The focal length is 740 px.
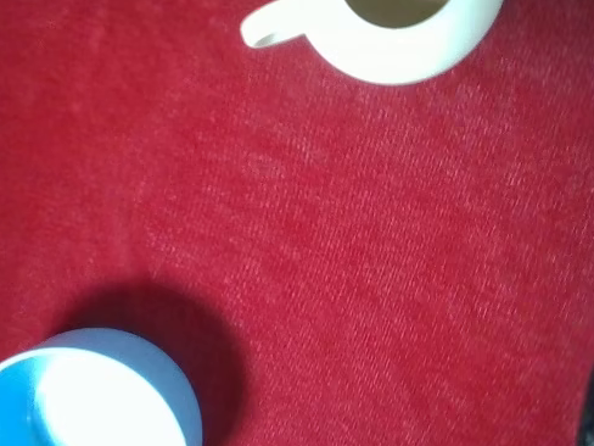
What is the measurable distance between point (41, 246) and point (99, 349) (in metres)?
0.08

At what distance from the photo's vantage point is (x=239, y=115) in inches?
14.21

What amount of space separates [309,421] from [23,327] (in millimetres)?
160

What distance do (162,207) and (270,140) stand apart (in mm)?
65

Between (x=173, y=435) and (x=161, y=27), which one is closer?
(x=161, y=27)

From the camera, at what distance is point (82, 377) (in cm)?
38.6

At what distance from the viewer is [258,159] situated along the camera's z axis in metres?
0.36

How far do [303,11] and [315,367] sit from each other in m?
0.18

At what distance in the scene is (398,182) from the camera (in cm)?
36.0

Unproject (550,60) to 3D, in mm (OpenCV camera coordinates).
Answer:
(114, -73, 343)

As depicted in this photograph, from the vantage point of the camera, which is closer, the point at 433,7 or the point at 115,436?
the point at 433,7

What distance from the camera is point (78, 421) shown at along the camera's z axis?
39.1 centimetres

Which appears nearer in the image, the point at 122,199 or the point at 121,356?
the point at 121,356

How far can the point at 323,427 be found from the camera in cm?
38.4

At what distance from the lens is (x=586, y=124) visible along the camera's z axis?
1.138 feet

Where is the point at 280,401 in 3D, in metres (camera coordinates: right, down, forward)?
(-0.009, 0.092, 0.384)

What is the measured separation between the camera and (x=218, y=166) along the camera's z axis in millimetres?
366

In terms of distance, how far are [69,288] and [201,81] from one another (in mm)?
129

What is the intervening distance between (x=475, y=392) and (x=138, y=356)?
0.17 metres

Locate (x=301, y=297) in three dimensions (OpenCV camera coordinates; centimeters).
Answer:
(0.2, 3.8, 37.4)

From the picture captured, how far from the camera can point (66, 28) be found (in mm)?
361
